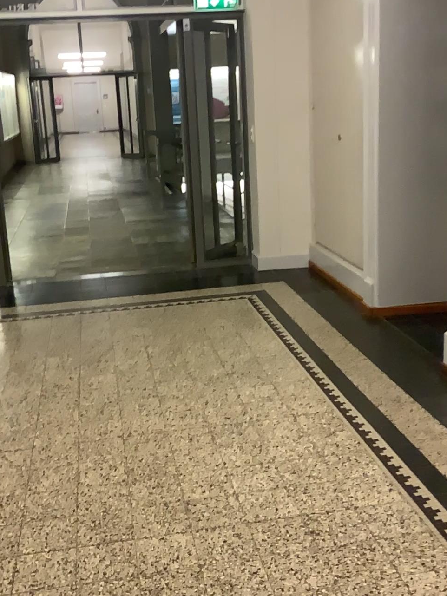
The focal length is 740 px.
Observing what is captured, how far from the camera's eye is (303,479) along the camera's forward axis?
296 centimetres

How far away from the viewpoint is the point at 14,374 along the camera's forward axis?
163 inches

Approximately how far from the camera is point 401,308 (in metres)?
4.92

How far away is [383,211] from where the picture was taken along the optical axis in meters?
4.73

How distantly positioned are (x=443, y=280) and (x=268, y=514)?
9.03 ft

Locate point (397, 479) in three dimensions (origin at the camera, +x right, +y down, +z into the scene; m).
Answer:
(0.67, 0.69, 2.92)

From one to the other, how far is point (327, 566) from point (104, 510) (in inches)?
33.6

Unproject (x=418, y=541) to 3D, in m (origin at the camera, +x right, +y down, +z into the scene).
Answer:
(0.65, 0.81, 2.53)

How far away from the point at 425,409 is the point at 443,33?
2.47m

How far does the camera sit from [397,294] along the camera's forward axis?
491 cm

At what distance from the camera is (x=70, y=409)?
12.1 ft

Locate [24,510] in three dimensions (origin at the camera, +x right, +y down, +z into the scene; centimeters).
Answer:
(-74, 79, 280)

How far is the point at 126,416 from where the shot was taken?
3.58 m

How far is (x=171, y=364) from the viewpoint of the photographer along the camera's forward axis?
4231mm

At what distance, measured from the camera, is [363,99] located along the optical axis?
462cm
